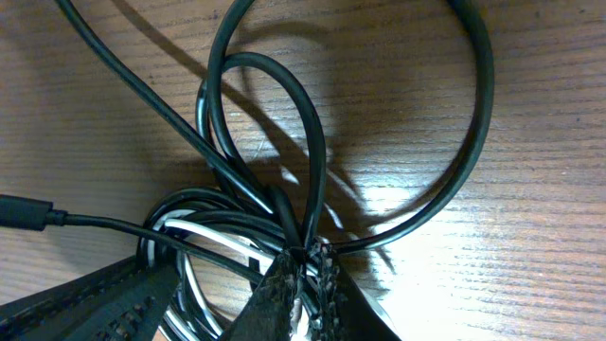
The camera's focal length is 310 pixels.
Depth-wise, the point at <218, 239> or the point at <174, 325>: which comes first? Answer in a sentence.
The point at <218, 239> is closer.
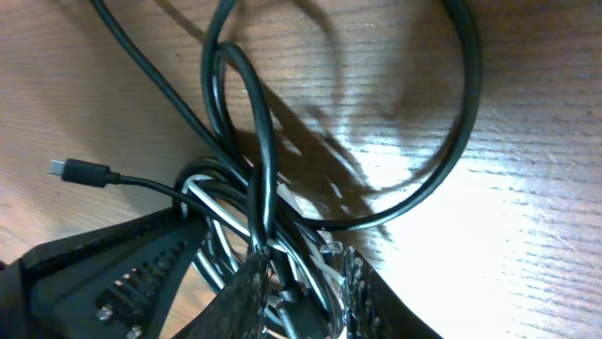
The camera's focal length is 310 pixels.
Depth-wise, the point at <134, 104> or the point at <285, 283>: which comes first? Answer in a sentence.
The point at <285, 283> is closer.
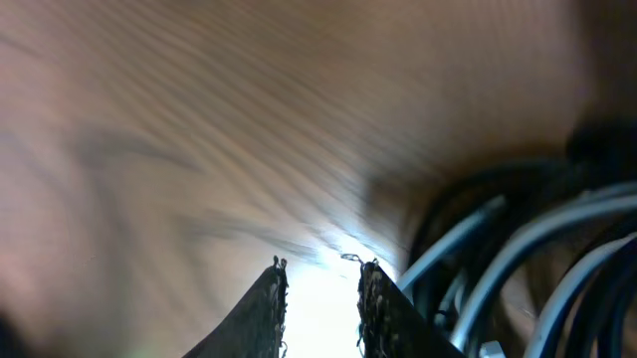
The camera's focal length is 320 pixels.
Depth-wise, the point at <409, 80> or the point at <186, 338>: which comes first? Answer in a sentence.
The point at <409, 80> is closer.
